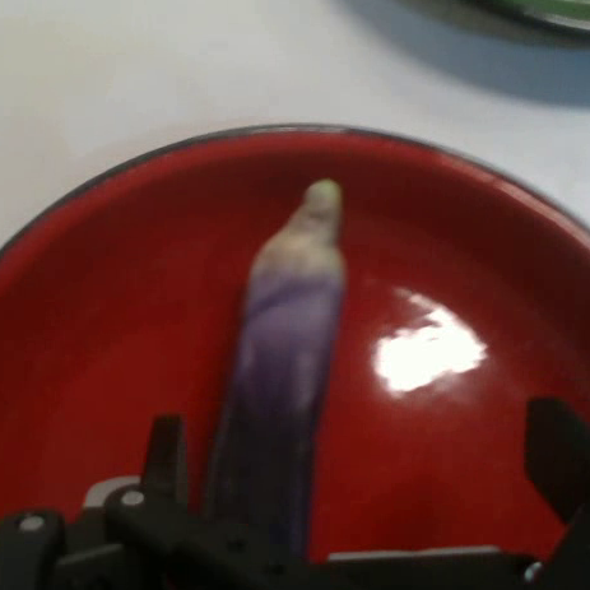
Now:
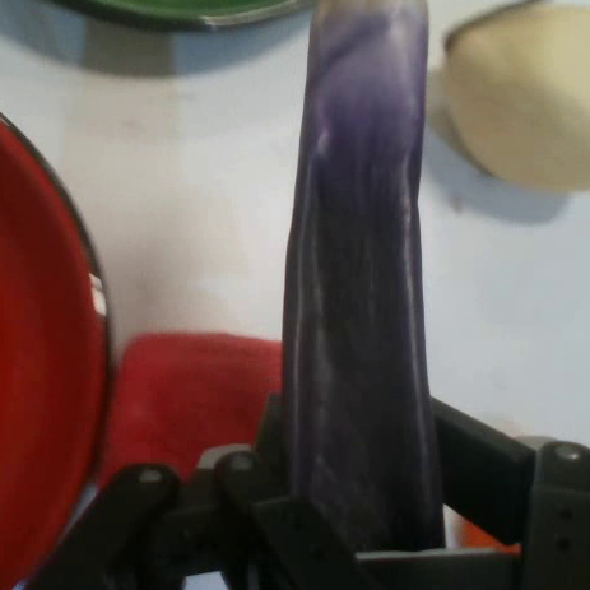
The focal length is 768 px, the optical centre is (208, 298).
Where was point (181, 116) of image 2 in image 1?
out of view
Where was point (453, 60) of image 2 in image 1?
out of view
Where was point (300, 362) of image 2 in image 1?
moved
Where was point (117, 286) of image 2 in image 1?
out of view
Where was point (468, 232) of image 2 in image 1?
out of view
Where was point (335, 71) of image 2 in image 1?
moved
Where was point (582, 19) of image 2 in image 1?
out of view
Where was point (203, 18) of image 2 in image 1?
out of view
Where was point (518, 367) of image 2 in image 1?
out of view
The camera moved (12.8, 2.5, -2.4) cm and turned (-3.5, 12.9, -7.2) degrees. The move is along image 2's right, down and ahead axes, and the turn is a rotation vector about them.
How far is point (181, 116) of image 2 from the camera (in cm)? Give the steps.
Same point in image 1: out of view, so can't triangulate
Estimated depth ≈ 32.6 cm
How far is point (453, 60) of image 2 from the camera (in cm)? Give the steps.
Same point in image 1: out of view, so can't triangulate
Estimated depth ≈ 31.3 cm
